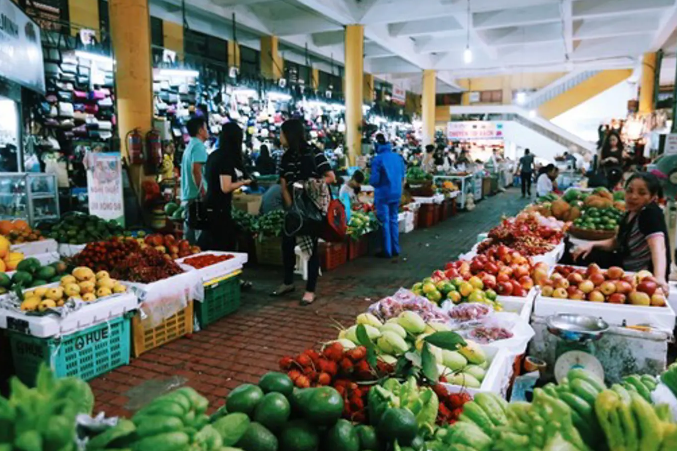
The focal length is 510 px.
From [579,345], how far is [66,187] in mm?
8106

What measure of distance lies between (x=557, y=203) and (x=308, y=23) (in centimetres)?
949

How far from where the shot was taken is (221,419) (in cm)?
157

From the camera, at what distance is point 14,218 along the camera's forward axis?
21.8ft

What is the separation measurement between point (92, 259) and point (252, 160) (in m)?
8.87

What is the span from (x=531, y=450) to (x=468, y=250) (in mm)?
8272

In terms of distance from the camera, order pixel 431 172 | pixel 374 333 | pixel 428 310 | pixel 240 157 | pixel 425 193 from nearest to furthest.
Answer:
pixel 374 333 < pixel 428 310 < pixel 240 157 < pixel 425 193 < pixel 431 172

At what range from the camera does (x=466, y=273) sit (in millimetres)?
3928

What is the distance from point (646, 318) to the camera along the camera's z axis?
319 centimetres

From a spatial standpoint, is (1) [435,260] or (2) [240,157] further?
(1) [435,260]

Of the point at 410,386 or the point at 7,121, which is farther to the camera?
the point at 7,121

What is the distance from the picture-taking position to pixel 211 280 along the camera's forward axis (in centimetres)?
495

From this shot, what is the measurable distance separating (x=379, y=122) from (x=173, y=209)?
14.6 meters

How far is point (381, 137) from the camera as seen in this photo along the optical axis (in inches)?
324

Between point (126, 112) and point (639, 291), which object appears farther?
point (126, 112)

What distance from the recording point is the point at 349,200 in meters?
8.53

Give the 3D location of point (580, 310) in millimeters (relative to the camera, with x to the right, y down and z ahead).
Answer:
(1586, 561, 3357)

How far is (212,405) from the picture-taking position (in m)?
3.40

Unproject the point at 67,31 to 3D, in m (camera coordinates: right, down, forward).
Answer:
(-5.20, -3.72, 9.90)

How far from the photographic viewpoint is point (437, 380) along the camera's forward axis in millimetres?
2121

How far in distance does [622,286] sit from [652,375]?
622 millimetres

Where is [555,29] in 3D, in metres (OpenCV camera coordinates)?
(6.94, -6.27, 16.44)

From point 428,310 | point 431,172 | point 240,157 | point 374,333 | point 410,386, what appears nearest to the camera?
point 410,386
